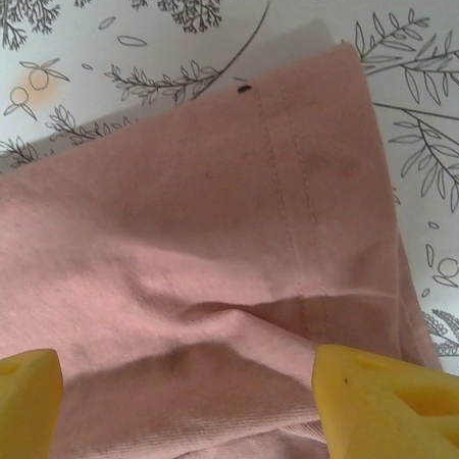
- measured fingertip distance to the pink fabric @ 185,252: 0.04 meters.
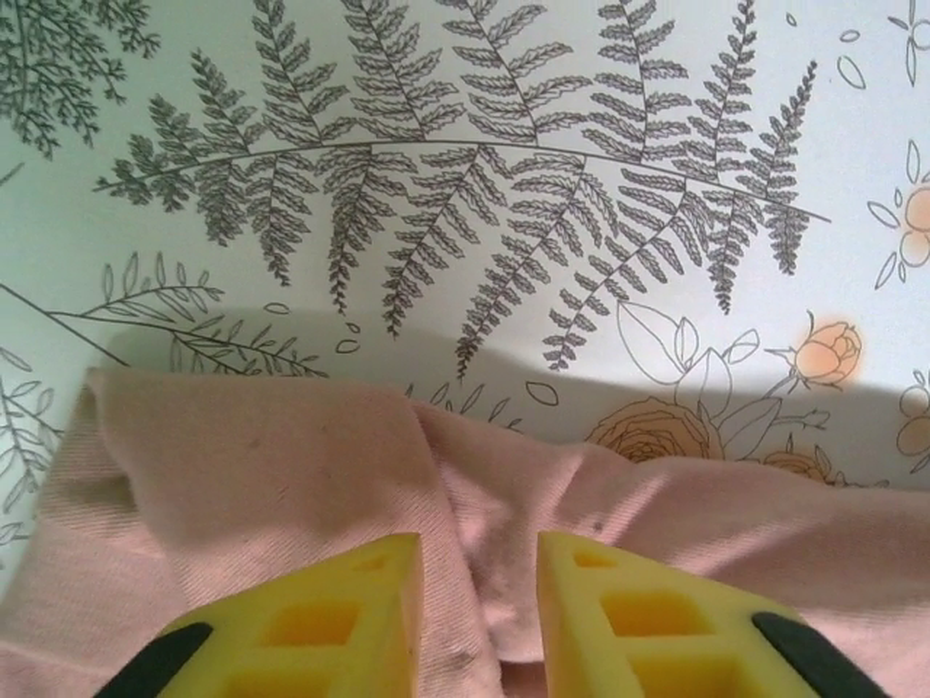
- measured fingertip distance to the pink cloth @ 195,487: 0.05 meters.
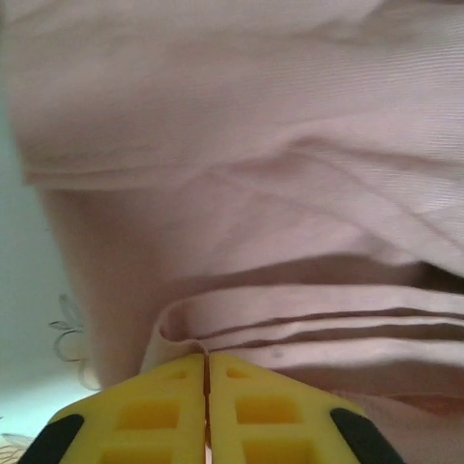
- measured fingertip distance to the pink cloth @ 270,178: 0.05 meters.
